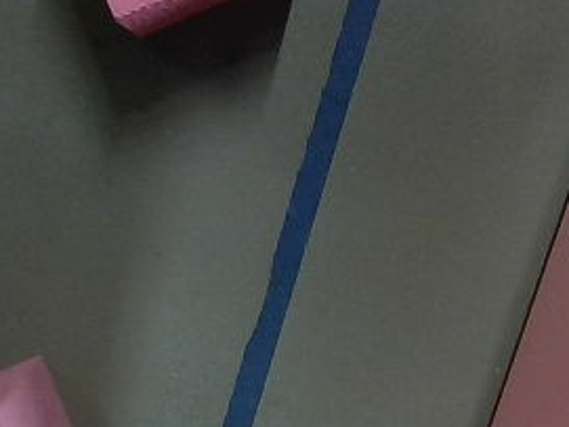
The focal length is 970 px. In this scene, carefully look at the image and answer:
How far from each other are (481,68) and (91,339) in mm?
164

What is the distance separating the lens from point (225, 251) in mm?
337

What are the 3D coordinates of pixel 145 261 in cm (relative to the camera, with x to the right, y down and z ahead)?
(-4.8, 1.7, 33.7)

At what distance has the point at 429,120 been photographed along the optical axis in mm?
333

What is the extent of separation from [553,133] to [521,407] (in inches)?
3.61

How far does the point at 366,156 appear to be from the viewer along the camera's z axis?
33.4cm

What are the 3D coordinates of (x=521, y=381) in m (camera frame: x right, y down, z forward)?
(0.076, 0.054, 0.323)

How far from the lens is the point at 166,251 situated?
0.337 m

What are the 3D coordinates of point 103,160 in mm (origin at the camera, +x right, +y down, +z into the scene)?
(-63, -18, 333)

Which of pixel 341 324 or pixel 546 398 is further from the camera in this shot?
pixel 341 324

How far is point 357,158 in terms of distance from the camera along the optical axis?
334 millimetres

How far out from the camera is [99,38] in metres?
0.328

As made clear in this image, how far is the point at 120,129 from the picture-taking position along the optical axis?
332mm

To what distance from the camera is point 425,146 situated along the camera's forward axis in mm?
334

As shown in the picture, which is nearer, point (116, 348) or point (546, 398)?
point (546, 398)

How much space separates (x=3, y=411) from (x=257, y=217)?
10.6 centimetres

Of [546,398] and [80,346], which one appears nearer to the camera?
[546,398]

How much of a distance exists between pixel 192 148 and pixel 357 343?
89 mm

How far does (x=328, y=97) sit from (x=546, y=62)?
0.074 metres

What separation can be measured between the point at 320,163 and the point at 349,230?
0.025 metres

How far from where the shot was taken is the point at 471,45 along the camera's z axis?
0.331 metres
